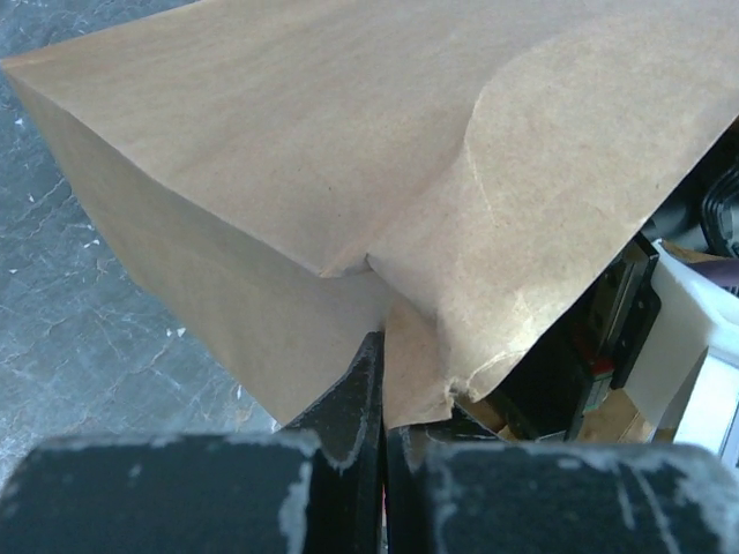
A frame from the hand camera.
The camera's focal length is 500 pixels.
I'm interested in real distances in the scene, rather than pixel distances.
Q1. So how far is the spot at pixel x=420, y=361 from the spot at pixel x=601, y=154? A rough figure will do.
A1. 2 inches

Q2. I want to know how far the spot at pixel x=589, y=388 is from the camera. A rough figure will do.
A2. 6 inches

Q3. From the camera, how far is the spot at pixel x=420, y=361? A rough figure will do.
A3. 4 inches

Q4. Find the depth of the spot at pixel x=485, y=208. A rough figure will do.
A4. 4 inches

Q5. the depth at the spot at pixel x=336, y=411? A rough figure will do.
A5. 3 inches

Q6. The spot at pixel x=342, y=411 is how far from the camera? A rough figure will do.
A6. 3 inches

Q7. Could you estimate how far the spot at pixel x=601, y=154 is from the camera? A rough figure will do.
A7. 4 inches

